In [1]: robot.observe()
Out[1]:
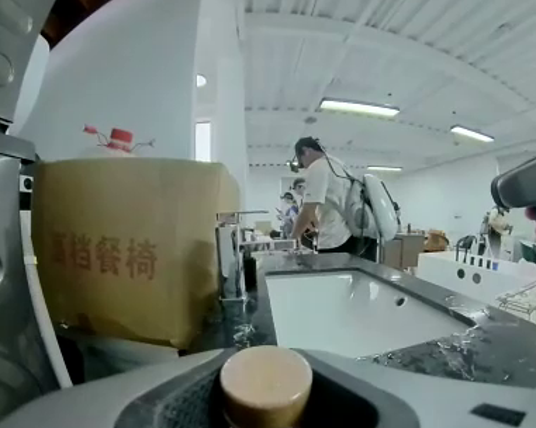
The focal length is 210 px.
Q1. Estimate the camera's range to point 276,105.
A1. 359 centimetres

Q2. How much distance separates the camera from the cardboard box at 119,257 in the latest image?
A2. 42 centimetres

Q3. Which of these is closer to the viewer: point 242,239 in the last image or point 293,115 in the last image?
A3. point 242,239 in the last image

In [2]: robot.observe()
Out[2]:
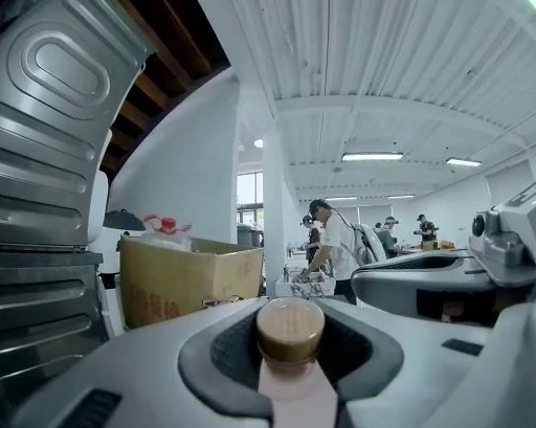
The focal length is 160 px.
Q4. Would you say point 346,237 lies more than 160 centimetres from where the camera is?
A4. no

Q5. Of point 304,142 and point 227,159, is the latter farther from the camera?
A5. no

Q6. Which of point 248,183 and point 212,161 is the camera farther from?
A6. point 248,183

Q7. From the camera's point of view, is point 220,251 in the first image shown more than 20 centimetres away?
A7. yes

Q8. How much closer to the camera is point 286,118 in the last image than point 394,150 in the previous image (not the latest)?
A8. 281 centimetres

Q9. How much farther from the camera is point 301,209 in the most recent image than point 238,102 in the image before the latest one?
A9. 302 centimetres

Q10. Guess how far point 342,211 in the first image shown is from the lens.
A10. 133 centimetres

